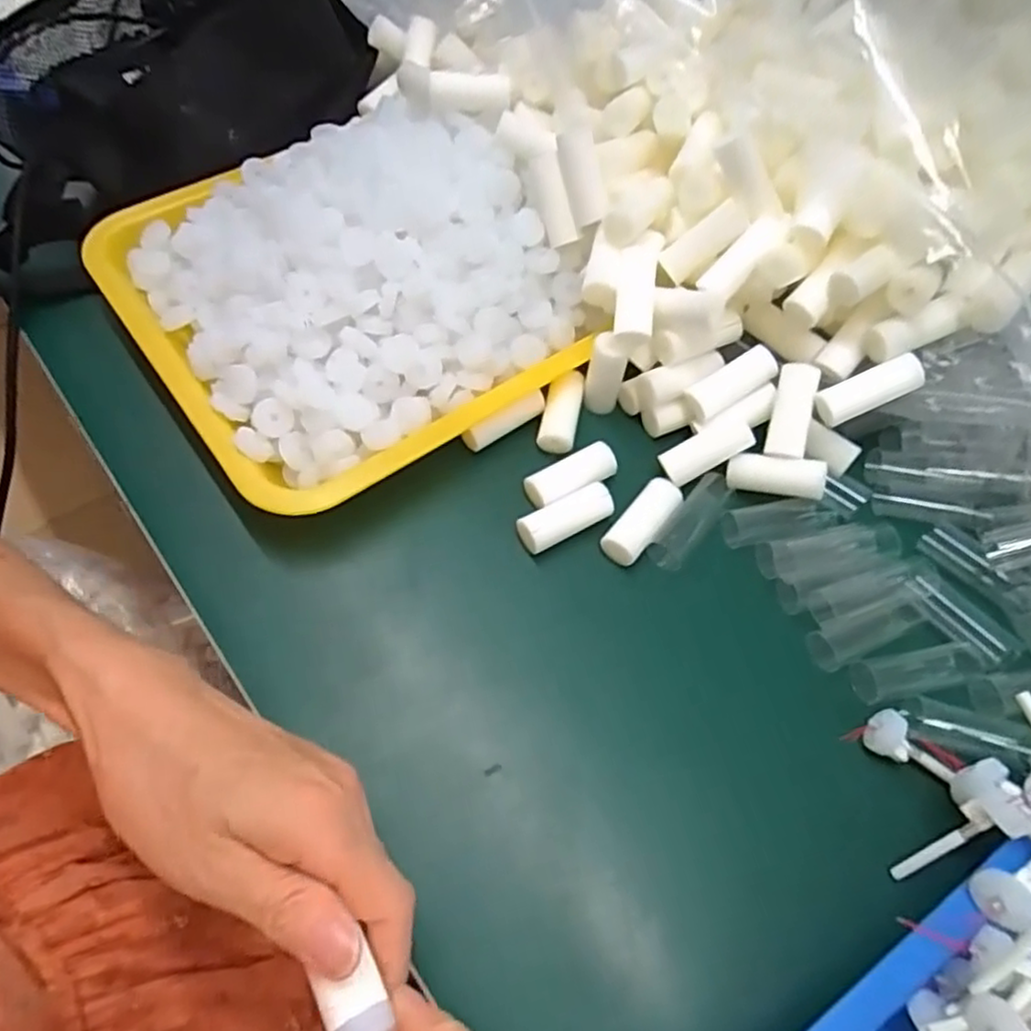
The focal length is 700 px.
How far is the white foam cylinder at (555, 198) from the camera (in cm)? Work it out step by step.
Endpoints: (536, 155), (562, 246)
True size: about 5.6 cm
Size in pixels = sqrt((562 - 536)^2 + (246 - 155)^2) = 95 px
Depth = focal length * true size / size in pixels = 700 * 5.6 / 95 = 41.3 cm
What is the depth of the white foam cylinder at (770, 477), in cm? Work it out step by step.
Endpoints: (727, 468), (826, 482)
True size: about 5.5 cm
Size in pixels = sqrt((826 - 727)^2 + (482 - 468)^2) = 100 px
Depth = focal length * true size / size in pixels = 700 * 5.5 / 100 = 38.5 cm
